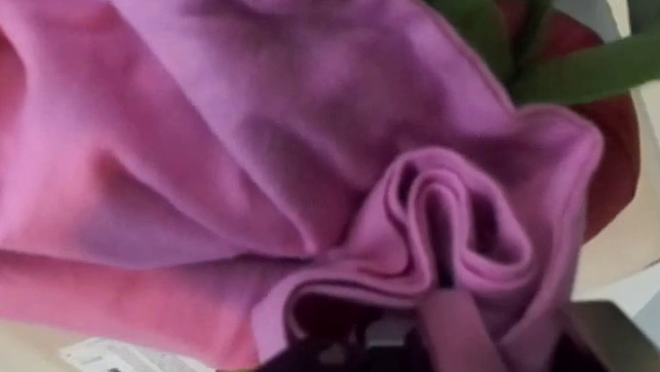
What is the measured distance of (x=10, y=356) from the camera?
31.0 centimetres

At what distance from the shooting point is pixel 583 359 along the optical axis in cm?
11.9

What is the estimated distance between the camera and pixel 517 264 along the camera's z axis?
129 millimetres

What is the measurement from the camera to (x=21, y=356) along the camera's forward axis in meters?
0.309

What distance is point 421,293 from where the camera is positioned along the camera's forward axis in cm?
13.2
